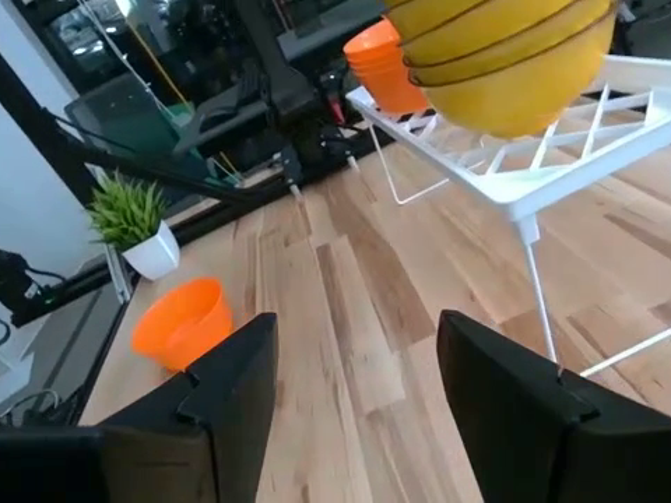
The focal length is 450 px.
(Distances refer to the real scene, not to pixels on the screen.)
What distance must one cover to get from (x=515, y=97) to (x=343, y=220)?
0.393m

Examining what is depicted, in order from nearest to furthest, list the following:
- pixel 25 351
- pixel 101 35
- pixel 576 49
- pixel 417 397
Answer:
pixel 576 49
pixel 417 397
pixel 25 351
pixel 101 35

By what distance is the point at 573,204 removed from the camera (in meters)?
0.443

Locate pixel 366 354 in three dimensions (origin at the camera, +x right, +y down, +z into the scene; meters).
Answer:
(0.027, 0.090, 0.401)

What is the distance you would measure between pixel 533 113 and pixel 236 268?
475 millimetres

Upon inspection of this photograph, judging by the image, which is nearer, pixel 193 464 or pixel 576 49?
pixel 193 464

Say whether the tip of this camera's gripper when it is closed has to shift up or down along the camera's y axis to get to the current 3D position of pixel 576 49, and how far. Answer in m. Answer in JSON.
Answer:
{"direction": "up", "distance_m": 0.120}

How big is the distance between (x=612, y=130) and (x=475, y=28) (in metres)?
0.092

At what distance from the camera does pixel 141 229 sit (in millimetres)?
700

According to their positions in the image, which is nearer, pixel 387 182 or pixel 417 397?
pixel 417 397

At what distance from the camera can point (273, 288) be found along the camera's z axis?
55.7cm

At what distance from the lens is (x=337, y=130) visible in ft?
2.649

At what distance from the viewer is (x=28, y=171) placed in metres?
2.753

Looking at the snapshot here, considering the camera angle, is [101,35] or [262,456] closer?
[262,456]

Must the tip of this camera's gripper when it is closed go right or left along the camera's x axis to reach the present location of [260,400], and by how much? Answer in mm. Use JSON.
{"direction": "left", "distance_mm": 21}

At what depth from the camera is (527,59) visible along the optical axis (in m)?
0.227

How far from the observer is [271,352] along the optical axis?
9.3 centimetres

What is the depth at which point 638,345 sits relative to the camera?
0.302m

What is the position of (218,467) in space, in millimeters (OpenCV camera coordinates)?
(-16, 30, 62)

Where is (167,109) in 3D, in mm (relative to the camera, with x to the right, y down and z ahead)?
(-1072, -902, 2844)

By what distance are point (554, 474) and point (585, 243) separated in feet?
1.256

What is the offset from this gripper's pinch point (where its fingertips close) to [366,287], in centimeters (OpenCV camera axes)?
(2.6, 1.9, 37.0)

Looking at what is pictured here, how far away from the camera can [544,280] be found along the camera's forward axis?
384 millimetres

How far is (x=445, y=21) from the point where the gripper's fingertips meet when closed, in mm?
183

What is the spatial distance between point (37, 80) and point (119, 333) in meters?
2.949

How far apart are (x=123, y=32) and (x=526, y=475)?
3624mm

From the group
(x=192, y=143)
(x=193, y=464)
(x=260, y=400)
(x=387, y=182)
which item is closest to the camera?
(x=193, y=464)
